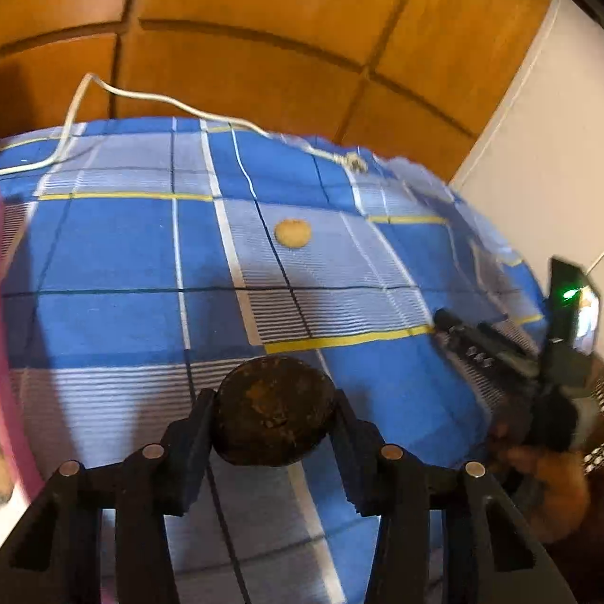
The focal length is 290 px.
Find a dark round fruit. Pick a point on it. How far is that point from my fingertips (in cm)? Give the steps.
Where the fingertips would meet: at (270, 394), depth: about 13.1 cm
Dark round fruit: at (271, 408), depth: about 9.7 cm
Ahead = object depth - fingertip depth = 9.7 - 13.1 = -3.4 cm
Right of the fingertips: about 0.1 cm
Down from the fingertips: about -0.4 cm
Total distance = sqrt(ahead^2 + right^2 + down^2) = sqrt((-3.4)^2 + 0.1^2 + (-0.4)^2) = 3.4 cm
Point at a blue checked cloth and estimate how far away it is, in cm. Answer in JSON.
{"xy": [122, 244], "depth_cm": 18.4}
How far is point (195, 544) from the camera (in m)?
0.10
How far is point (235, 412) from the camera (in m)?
0.10
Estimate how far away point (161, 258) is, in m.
0.19
